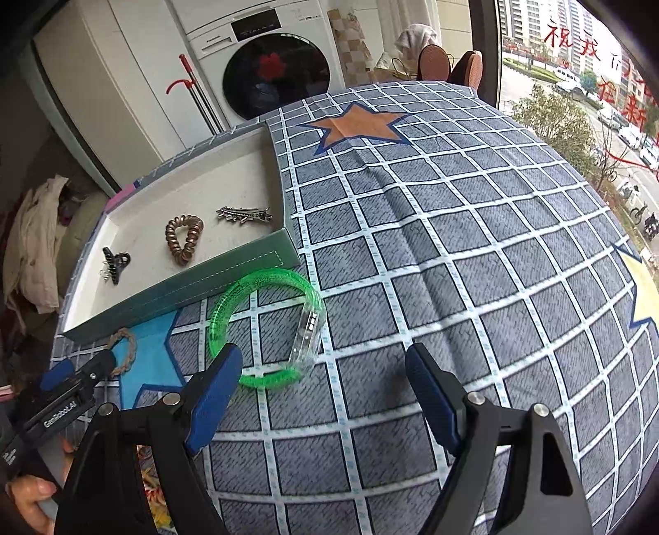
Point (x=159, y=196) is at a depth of 289 millimeters.
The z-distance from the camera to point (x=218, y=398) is 83 millimeters.
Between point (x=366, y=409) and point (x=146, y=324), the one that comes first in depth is point (x=366, y=409).
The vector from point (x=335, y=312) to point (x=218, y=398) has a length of 85 millimeters.
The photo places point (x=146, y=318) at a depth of 177 millimeters.
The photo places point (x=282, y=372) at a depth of 124 millimeters.
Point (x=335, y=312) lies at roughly 148 millimeters from the camera.
